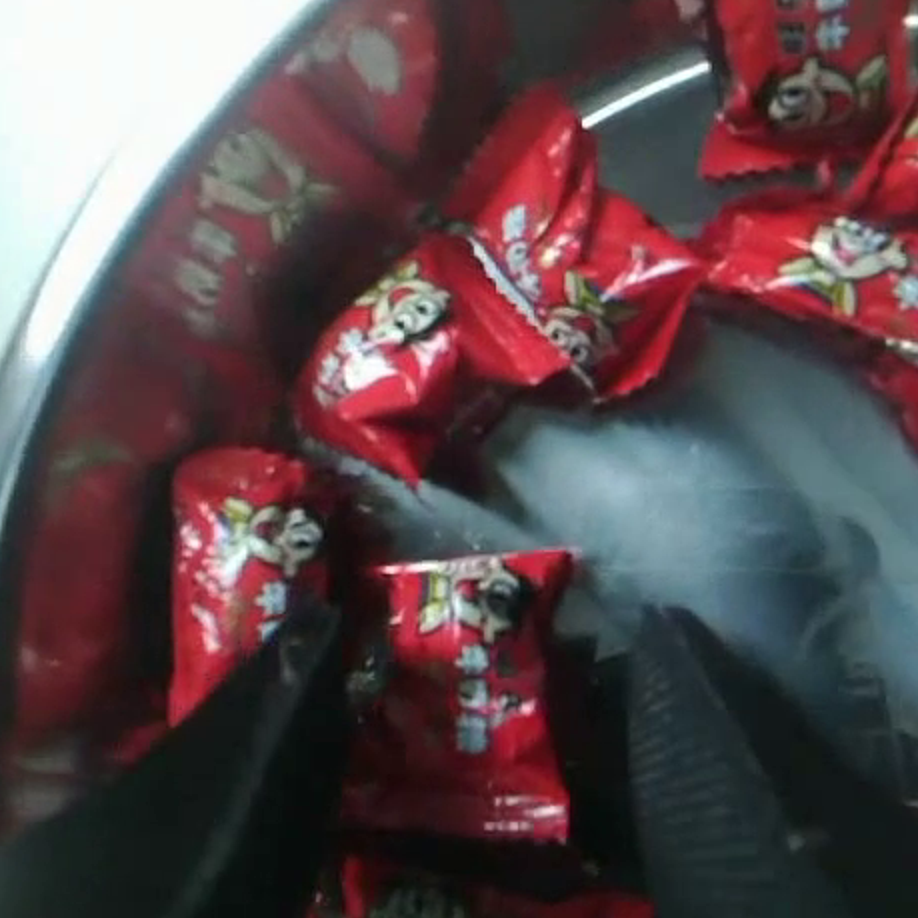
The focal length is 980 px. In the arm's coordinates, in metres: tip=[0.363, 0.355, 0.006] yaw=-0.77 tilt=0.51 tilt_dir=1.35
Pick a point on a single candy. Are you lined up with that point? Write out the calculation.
Single candy: pixel (459, 721)
Where the gripper would land: (494, 673)
Error right in the picture ~ -0.004 m
Error up in the picture ~ -0.006 m
Picture right, in the arm's axes = (cos(yaw), sin(yaw)) = (cos(-0.77), sin(-0.77)) = (0.718, -0.696)
Picture up, in the arm's axes = (-sin(yaw), cos(yaw)) = (0.696, 0.718)
Move = error right * picture right + error up * picture up = -0.004 * (0.718, -0.696) + (-0.006) * (0.696, 0.718) = (-0.007, -0.002) m
New position = tip + move = (0.363, 0.355) + (-0.007, -0.002) = (0.356, 0.353) m
Length of the move = sqrt((-0.007)**2 + (-0.002)**2) = 0.007 m
Lined up (within 0.02 m)? 0.007 < 0.02, so yes
